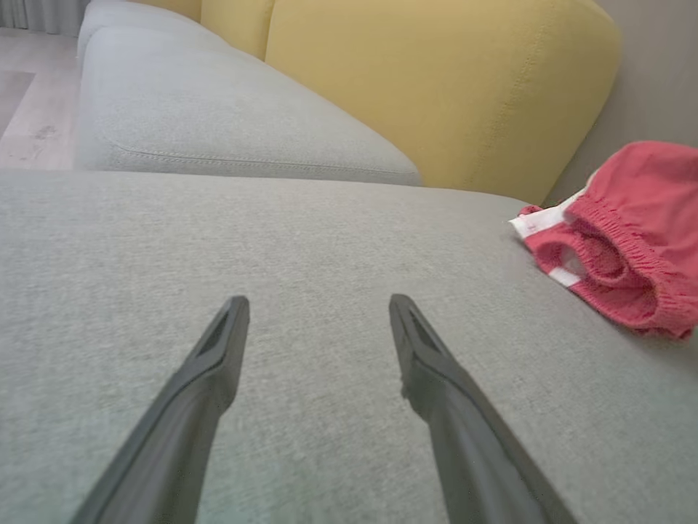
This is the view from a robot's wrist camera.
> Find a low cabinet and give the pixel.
No low cabinet in view, so I can't say.
> What's the depth of pixel column 629, row 190 in this frame?
31 centimeters
> Which object has the greater depth, pixel column 368, row 71 or pixel column 43, row 73?
Pixel column 43, row 73
